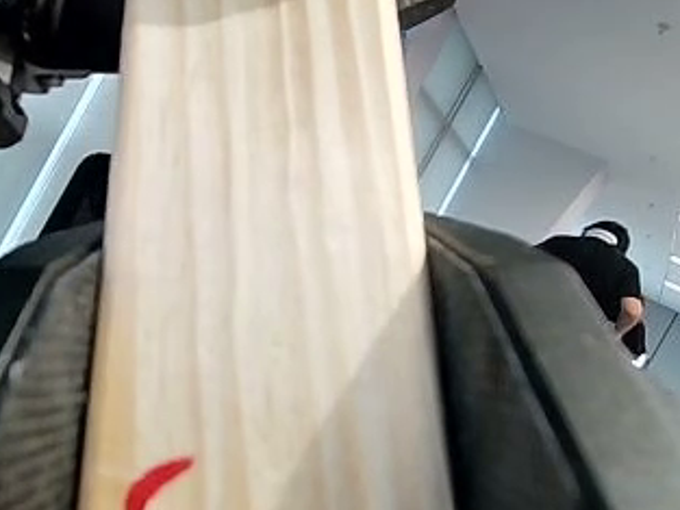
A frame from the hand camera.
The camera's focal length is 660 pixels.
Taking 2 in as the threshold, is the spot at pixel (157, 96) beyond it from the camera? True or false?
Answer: true
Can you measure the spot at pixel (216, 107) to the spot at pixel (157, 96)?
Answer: It's about 0.3 in.
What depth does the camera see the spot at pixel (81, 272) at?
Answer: Depth: 3.0 in.
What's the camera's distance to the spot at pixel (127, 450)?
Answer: It's 2.9 in away.
